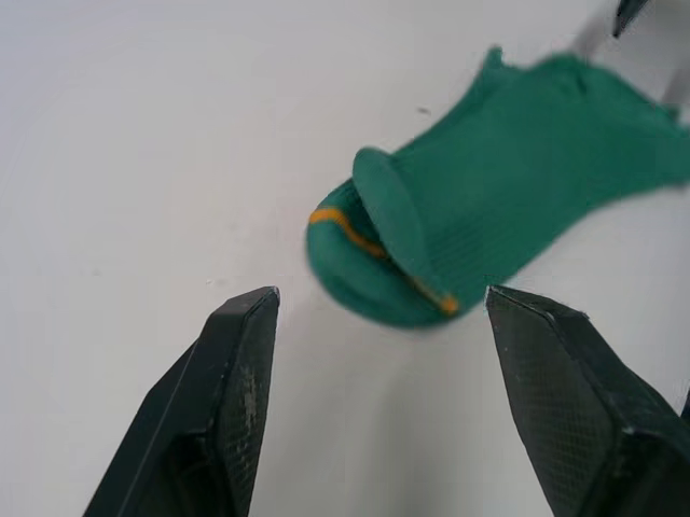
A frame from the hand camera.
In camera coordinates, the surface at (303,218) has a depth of 17cm.
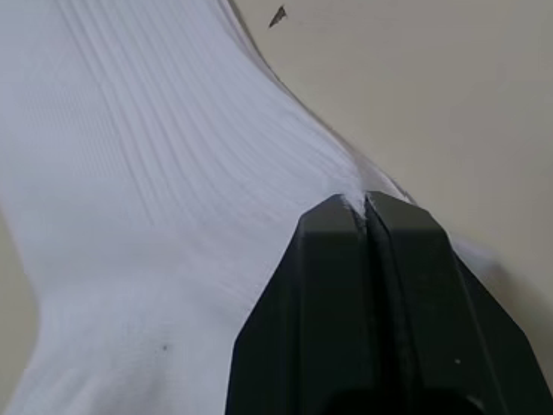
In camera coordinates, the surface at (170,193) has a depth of 13cm.
